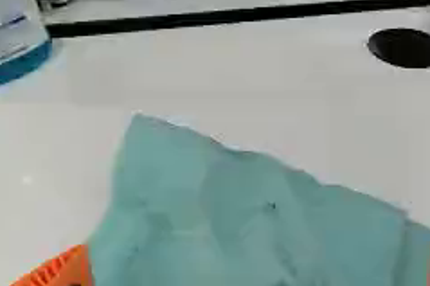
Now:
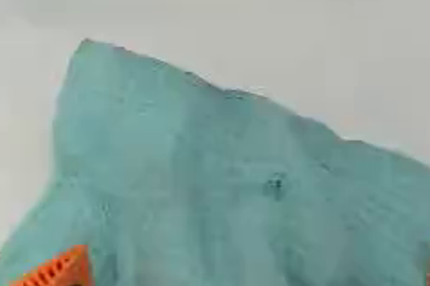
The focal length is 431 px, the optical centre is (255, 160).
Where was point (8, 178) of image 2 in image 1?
[74, 212]
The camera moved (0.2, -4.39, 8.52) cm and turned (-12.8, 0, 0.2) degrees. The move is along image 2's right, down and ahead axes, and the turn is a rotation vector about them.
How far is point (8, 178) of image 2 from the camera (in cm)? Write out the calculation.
Match in image 1: (74, 212)
Lens distortion: small
Corrected for the turn = (74, 212) rotated by (12.8, 0, -0.2) degrees = (74, 116)
Disparity in x = 74 - 8 = 66 px
Pixels from centre = 74 - 255 = -181 px
Depth = (focal length * move right - pixels from centre * move ahead) / disparity = (431 * 0.2 - (-181) * 8.52) / 66 = (86.2 - (-1542.12)) / 66 = 1628.32 / 66 = 24.7 cm
